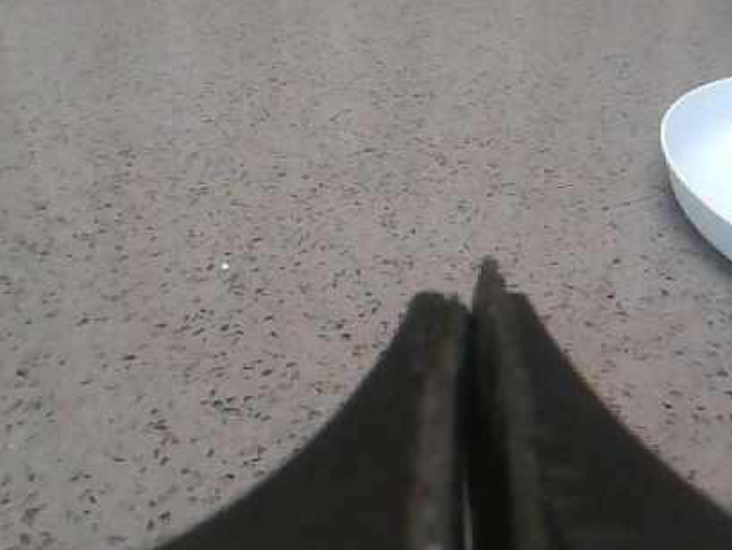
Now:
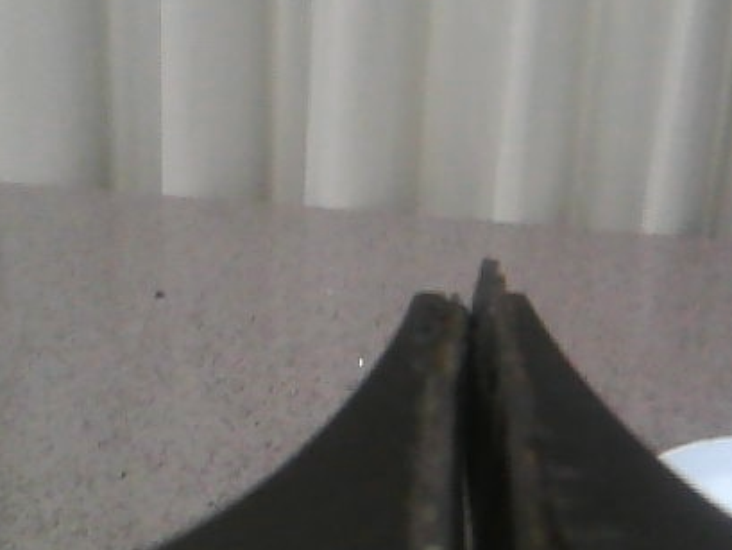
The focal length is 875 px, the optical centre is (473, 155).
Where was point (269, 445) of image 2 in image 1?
[271, 79]
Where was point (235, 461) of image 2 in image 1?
[233, 89]
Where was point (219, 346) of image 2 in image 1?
[214, 6]
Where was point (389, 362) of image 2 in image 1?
on the gripper
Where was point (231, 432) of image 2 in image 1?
[229, 68]
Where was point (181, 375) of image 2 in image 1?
[172, 25]
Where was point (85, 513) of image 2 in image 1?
[63, 120]
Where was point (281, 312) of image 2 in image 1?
out of view
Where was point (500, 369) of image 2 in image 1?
on the gripper
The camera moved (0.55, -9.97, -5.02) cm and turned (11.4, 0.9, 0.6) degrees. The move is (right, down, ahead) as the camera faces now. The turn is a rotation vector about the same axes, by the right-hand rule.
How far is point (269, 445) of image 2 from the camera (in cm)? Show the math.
Same point in image 1: (271, 79)
Lens distortion: small
With the camera's turn undone = (271, 79) rotated by (-11.4, -0.9, -0.6) degrees = (256, 256)
Shift in y = 256 - 445 = -189 px
Pixels from centre = 256 - 155 = 101 px
Depth = (focal length * move down - pixels from centre * move ahead) / shift = (875 * (-9.97) - 101 * (-5.02)) / (-189) = (-8723.75 - (-507.02)) / (-189) = -8216.73 / (-189) = 43.5 cm
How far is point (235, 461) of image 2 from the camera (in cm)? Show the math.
Same point in image 1: (233, 89)
Lens distortion: small
With the camera's turn undone = (233, 89) rotated by (-11.4, -0.9, -0.6) degrees = (217, 267)
Shift in y = 267 - 461 = -194 px
Pixels from centre = 267 - 155 = 112 px
Depth = (focal length * move down - pixels from centre * move ahead) / shift = (875 * (-9.97) - 112 * (-5.02)) / (-194) = (-8723.75 - (-562.24)) / (-194) = -8161.51 / (-194) = 42.1 cm
